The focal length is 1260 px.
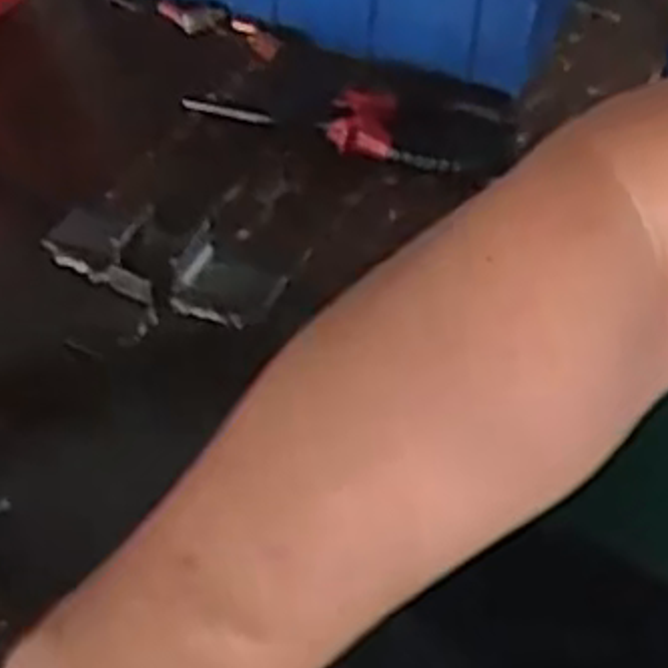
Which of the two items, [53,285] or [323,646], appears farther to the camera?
[53,285]

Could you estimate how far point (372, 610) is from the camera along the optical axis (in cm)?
37.7

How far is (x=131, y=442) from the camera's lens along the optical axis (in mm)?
481

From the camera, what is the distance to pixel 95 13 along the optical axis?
65.9 centimetres

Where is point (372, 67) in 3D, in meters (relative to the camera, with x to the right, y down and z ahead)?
(0.020, -0.137, 0.638)

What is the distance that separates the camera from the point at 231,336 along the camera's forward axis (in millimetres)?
512

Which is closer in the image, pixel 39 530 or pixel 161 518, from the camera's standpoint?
pixel 161 518

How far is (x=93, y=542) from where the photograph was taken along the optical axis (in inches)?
17.85

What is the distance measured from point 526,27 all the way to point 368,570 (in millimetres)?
327

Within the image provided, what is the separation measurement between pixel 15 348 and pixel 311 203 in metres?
0.162

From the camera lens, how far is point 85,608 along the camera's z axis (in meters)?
0.365

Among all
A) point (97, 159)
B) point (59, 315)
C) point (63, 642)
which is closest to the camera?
point (63, 642)

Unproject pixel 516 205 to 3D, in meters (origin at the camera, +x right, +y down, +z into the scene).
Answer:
(0.055, -0.039, 0.376)

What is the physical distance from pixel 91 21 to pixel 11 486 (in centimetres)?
29.0

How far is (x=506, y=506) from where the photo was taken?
390mm

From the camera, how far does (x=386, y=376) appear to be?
1.210 feet

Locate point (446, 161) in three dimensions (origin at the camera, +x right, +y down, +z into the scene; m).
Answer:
(0.054, -0.083, 0.599)

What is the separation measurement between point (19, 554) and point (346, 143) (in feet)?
0.825

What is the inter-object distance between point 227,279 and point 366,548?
0.185m

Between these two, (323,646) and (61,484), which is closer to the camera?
(323,646)

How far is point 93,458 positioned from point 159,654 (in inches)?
5.53

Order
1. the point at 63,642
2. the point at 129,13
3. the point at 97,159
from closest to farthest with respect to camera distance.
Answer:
1. the point at 63,642
2. the point at 97,159
3. the point at 129,13

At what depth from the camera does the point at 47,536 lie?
0.452 metres
